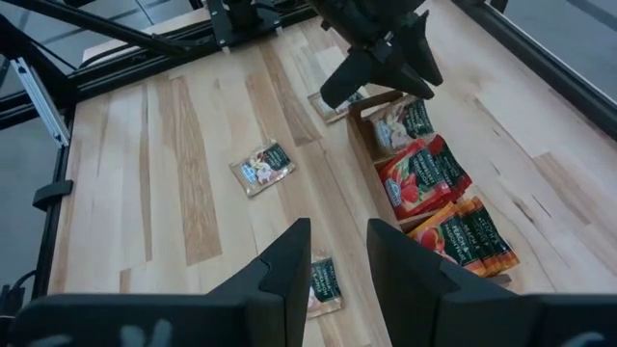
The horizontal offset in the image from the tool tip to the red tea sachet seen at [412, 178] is 0.096 m right.
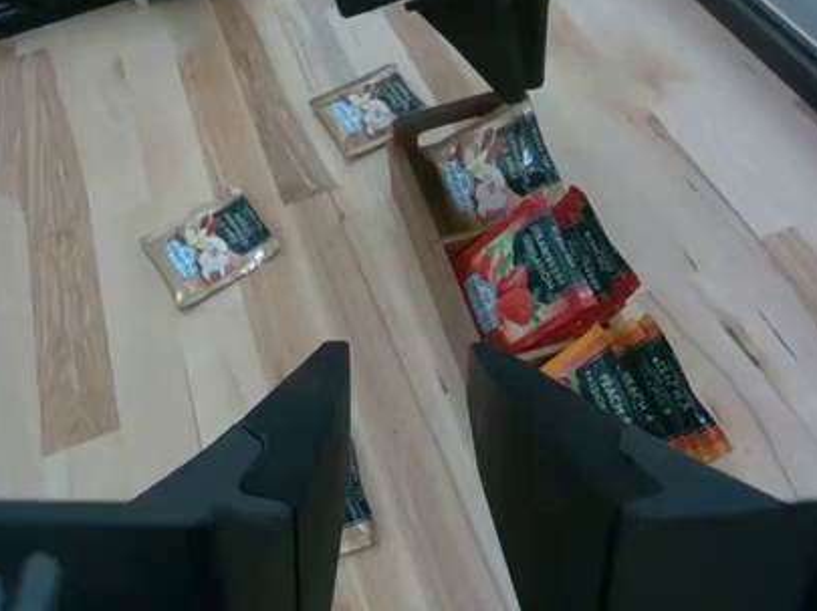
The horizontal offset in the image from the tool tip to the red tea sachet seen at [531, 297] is 0.081 m right.
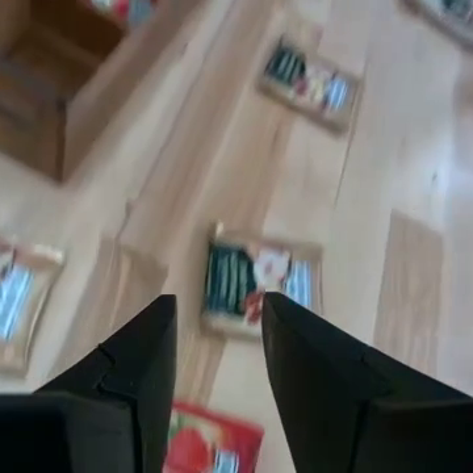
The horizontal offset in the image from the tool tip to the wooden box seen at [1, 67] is 0.088 m left.
